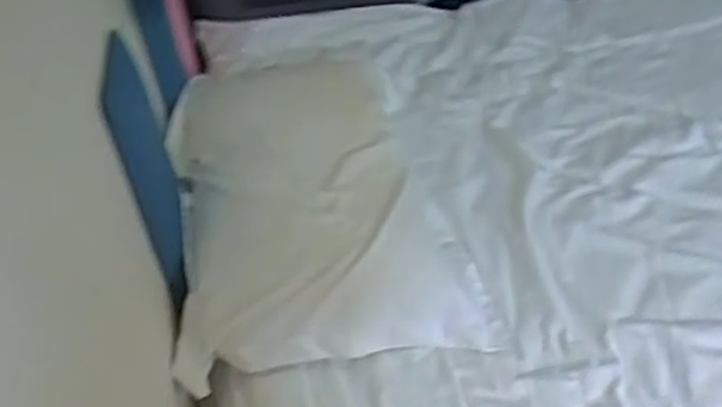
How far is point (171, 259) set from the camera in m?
1.14

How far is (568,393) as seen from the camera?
1.09m

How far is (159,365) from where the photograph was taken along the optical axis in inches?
42.46

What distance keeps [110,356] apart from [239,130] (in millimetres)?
377

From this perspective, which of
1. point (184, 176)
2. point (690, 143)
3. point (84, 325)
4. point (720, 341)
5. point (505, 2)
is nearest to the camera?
point (84, 325)

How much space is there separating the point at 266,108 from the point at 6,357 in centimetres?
51.9

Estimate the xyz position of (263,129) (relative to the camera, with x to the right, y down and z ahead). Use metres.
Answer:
(-0.143, -0.108, 1.238)

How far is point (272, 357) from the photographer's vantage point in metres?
1.13

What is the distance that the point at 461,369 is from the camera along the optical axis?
3.703 ft

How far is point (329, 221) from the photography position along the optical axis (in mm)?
1207

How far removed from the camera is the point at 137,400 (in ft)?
3.40

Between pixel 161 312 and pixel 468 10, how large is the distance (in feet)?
3.58

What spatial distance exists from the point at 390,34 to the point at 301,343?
840mm

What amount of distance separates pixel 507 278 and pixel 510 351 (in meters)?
0.16

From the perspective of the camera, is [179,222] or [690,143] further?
[690,143]

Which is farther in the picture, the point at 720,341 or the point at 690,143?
the point at 690,143

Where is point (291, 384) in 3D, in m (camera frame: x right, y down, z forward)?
(-0.091, 0.239, 1.115)

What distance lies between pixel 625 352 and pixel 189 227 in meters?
0.62

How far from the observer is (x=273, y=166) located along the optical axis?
3.979ft

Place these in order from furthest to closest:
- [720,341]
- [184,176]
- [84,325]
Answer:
[184,176] → [720,341] → [84,325]

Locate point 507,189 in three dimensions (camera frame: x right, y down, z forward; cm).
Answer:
(25.3, -2.5, 144.1)

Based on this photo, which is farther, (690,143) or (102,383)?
(690,143)

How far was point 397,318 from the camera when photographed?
117.3 centimetres
